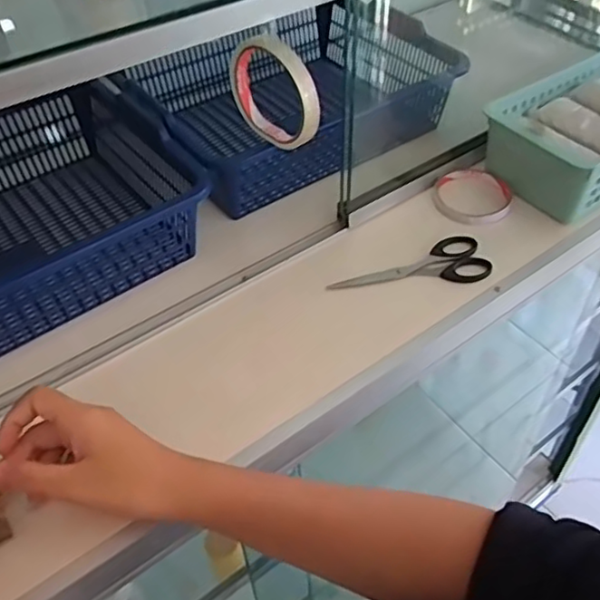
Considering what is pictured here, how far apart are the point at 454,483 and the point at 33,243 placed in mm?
1134

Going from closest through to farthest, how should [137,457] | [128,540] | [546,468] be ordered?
[137,457]
[128,540]
[546,468]

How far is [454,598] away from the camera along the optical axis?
1.392 feet

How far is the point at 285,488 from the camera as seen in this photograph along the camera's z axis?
41.8cm

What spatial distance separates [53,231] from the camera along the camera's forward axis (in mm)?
645

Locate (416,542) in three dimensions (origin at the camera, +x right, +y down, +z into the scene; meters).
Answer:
(0.079, 0.165, 0.429)

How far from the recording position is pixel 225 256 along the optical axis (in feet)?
2.006

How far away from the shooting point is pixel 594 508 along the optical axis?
5.591 feet

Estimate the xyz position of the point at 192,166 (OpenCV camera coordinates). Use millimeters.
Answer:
(-98, -122, 573)

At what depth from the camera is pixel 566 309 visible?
195.8cm

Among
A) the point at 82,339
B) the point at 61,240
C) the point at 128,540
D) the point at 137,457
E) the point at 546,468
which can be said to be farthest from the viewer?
the point at 546,468

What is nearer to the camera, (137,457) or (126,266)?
(137,457)

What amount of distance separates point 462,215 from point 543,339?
150.1 cm

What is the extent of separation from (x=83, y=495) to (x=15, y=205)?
0.392m

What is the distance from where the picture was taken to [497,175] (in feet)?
2.210

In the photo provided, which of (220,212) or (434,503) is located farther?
(220,212)

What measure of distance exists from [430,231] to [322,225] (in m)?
0.113

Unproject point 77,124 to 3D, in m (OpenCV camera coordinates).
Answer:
(-0.248, -0.196, 0.705)

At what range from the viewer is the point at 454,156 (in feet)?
2.262

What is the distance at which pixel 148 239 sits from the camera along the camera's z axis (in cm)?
61.9

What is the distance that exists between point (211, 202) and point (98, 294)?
15.8cm

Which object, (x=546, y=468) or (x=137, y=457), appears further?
(x=546, y=468)

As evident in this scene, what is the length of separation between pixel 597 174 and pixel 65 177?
0.561 m
